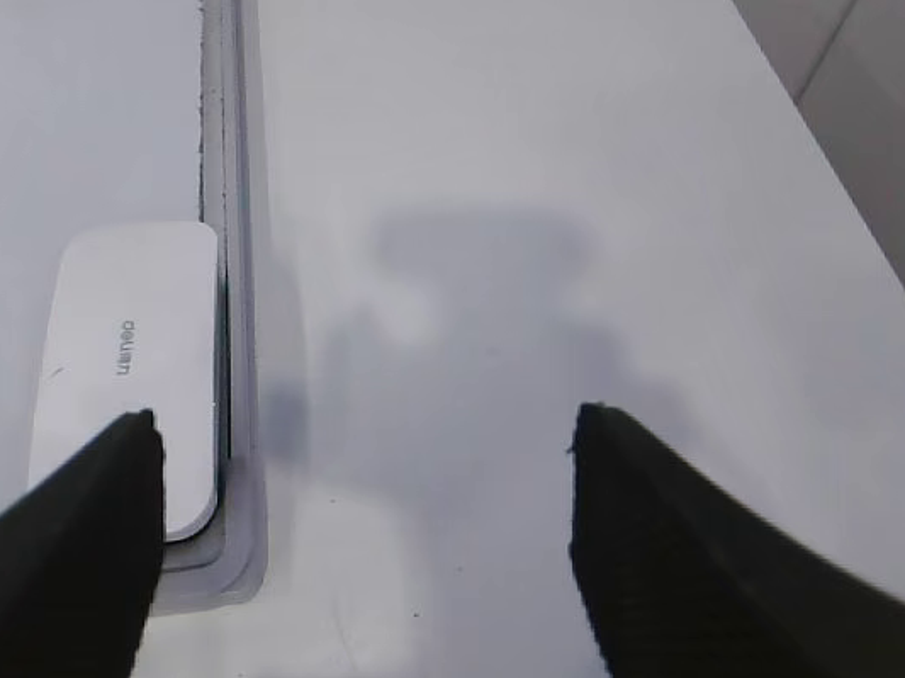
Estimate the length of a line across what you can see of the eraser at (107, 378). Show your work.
Actual size ≈ 6.3 cm
Opposite edges: (39, 377), (217, 382)
Size in pixels = sqrt((217 - 39)^2 + (382 - 377)^2) = 178 px
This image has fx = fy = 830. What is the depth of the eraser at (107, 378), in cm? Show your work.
Distance from the camera = focal length * actual size / size in pixels = 830 * 6.3 / 178 = 29.4 cm
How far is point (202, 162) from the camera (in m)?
0.400
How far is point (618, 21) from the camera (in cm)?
48.6
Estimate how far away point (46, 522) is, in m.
0.087
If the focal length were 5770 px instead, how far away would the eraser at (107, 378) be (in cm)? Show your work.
Distance from the camera = focal length * actual size / size in pixels = 5770 * 6.3 / 178 = 204.2 cm
